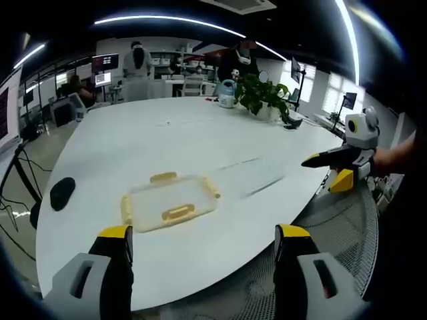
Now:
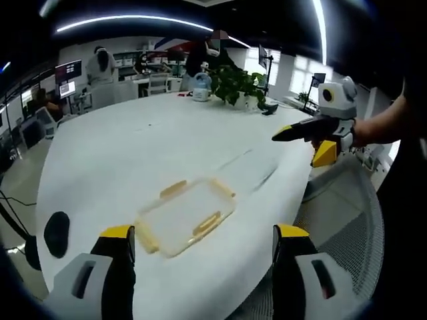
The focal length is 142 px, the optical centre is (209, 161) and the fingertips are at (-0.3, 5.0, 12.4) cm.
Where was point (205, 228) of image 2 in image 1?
[175, 216]
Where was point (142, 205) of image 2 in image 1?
[133, 186]
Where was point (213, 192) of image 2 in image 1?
[200, 189]
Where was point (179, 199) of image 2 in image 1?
[166, 188]
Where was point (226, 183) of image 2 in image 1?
[216, 184]
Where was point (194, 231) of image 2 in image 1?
[163, 215]
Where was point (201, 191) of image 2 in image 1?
[188, 186]
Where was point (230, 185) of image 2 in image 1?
[220, 186]
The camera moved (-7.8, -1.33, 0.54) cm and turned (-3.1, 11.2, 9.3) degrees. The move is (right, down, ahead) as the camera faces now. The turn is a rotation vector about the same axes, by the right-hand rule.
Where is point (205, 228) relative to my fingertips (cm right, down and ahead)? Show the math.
In image 1: (175, 216)
Lens distortion: small
Corrected for the turn = (175, 216) rotated by (3.1, -11.2, -9.3) degrees = (154, 218)
Disparity in x = 154 - 205 = -51 px
Pixels from centre = 154 - 209 = -55 px
Depth = (focal length · move right - pixels from centre · move ahead) / disparity = (142 · (-7.8) - (-55) · 0.54) / (-51) = (-1107.6 - (-29.7)) / (-51) = -1077.9 / (-51) = 21.1 cm
Right of the camera ≈ -0.7 cm
Down from the camera ≈ 10.8 cm
Offset = (right, down, depth) - fingertips = (-0.7, 10.8, 21.1) - (-0.3, 5.0, 12.4) = (-0.4, 5.8, 8.7) cm
Would closing now pinch that exact spot? no
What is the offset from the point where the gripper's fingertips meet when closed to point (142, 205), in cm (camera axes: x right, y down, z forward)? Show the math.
In image 1: (133, 186)
Lens distortion: large, but it has little effect on this depth
Corrected for the turn = (133, 186) rotated by (3.1, -11.2, -9.3) degrees = (99, 197)
Disparity in x = 99 - 142 = -43 px
Pixels from centre = 99 - 209 = -110 px
Depth = (focal length · move right - pixels from centre · move ahead) / disparity = (142 · (-7.8) - (-110) · 0.54) / (-43) = (-1107.6 - (-59.4)) / (-43) = -1048.2 / (-43) = 24.4 cm
Right of the camera ≈ -13.1 cm
Down from the camera ≈ 8.7 cm
Offset = (right, down, depth) - fingertips = (-13.1, 8.7, 24.4) - (-0.3, 5.0, 12.4) = (-12.8, 3.7, 12.0) cm
Would closing now pinch that exact spot? no
